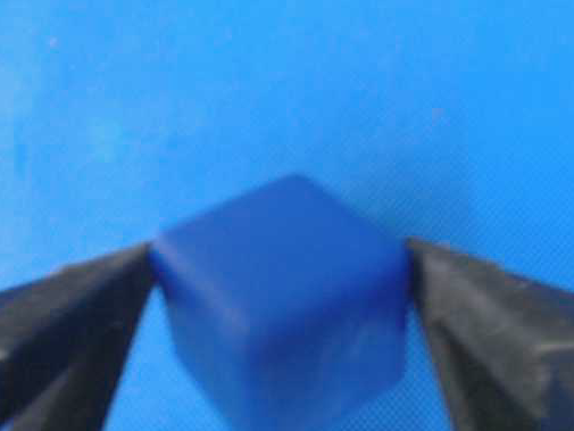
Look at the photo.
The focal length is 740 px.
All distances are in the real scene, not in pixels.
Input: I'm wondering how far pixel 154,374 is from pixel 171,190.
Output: About 5.1 centimeters.
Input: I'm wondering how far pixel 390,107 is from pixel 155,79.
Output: About 6.8 centimeters.
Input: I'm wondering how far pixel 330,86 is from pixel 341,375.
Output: About 9.5 centimeters.
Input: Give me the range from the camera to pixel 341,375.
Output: About 14.4 centimeters.
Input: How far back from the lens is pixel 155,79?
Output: About 21.2 centimeters.
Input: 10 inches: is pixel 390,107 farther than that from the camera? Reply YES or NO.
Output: NO.
